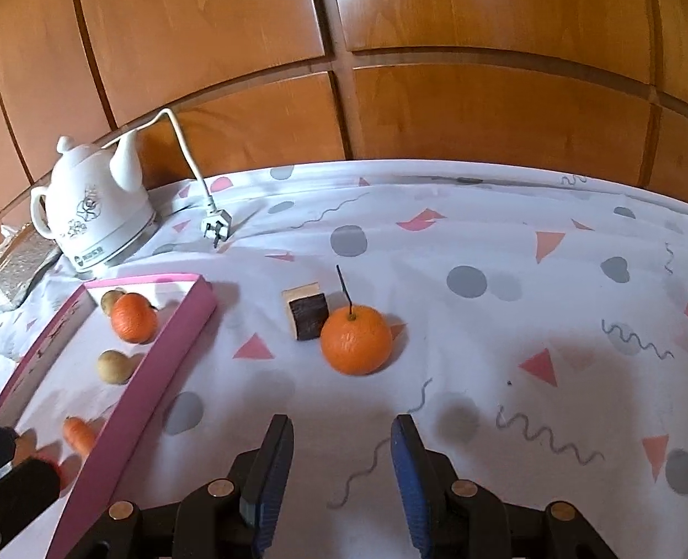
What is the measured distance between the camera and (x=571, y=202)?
304 mm

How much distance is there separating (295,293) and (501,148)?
302 mm

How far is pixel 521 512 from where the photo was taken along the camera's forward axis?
62mm

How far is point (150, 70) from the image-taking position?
359mm

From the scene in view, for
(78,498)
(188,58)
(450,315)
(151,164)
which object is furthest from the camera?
(151,164)

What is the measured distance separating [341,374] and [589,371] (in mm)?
157

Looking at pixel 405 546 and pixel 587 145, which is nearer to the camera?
pixel 405 546

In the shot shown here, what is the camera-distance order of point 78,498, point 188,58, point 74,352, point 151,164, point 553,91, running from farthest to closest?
point 151,164, point 188,58, point 553,91, point 74,352, point 78,498

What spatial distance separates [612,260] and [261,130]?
16.37 inches

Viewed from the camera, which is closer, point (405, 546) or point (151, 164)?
point (405, 546)

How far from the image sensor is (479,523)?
5.6 cm

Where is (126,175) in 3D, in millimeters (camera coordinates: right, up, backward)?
(-274, 144, -355)

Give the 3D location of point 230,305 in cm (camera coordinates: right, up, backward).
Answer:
(-8.7, -1.8, -25.0)

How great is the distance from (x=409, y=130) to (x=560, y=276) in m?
0.238

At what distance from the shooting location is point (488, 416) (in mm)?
156

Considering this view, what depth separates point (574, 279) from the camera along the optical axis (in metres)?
0.224

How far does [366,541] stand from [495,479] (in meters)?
0.067

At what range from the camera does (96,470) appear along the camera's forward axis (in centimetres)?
12.4

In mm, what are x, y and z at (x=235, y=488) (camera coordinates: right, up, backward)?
(-28, -51, -70)

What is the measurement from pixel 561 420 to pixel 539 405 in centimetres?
1.6

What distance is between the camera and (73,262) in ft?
1.196

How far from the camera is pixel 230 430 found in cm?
16.6

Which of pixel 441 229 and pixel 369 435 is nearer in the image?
pixel 369 435
